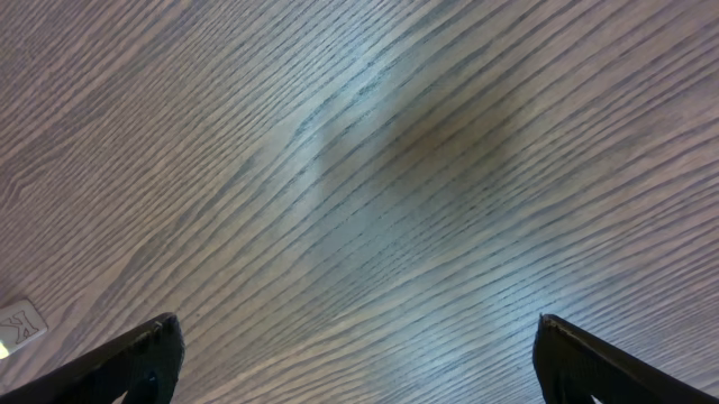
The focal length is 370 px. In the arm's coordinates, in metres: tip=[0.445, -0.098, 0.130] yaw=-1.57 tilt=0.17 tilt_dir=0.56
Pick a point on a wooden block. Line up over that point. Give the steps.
Wooden block: at (24, 326)
Spot straight below the gripper: (378, 196)
Offset right in the image ≈ -0.263 m
Offset up in the image ≈ -0.108 m
Image right, in the arm's axes = (cos(yaw), sin(yaw)) = (cos(-1.57), sin(-1.57)) = (0.001, -1.000)
Image up, in the arm's axes = (-sin(yaw), cos(yaw)) = (1.000, 0.001)
Move = offset right × image right + offset up × image up = -0.263 × (0.001, -1.000) + (-0.108) × (1.000, 0.001) = (-0.108, 0.263) m
New position = tip + move = (0.445, -0.098) + (-0.108, 0.263) = (0.337, 0.165) m
Length of the move = √((-0.108)² + 0.263²) = 0.284 m
Lined up already (within 0.02 m)? 0.284 ≥ 0.02, so no
